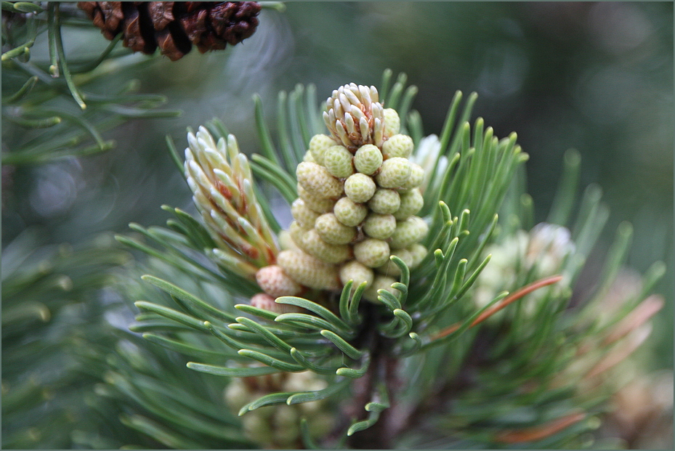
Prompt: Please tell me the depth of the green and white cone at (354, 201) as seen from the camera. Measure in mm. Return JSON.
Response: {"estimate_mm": 139}

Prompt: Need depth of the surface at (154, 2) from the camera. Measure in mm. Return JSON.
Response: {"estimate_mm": 148}

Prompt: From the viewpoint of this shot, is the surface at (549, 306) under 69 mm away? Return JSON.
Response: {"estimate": false}

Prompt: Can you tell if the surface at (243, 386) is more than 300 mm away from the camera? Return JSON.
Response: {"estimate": false}

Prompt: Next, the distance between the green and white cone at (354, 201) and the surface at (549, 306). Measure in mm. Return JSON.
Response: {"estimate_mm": 57}

